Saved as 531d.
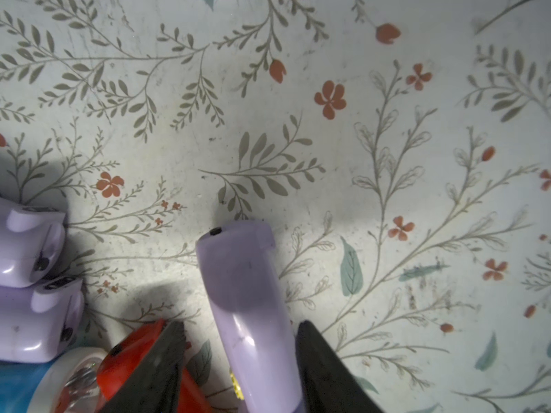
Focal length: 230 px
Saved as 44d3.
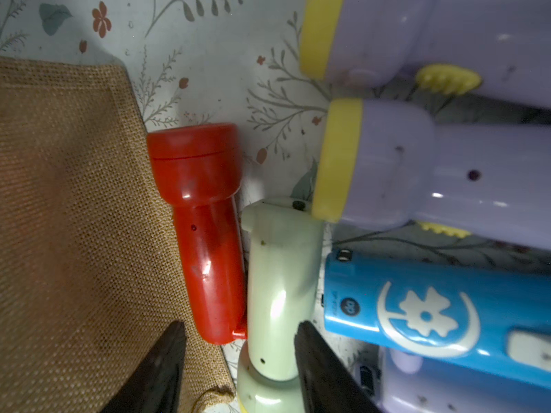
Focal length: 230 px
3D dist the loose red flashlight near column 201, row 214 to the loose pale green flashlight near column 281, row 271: 46 mm
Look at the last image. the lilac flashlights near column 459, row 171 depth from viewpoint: 77 mm
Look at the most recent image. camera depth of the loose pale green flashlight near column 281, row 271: 110 mm
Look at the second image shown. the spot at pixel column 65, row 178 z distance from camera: 109 mm
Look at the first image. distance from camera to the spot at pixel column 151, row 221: 125 mm
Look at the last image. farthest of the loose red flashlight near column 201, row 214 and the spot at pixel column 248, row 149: the spot at pixel column 248, row 149
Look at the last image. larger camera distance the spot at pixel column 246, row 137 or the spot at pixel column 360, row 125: the spot at pixel column 246, row 137
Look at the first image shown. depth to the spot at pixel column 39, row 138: 109 mm
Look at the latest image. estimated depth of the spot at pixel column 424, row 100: 105 mm
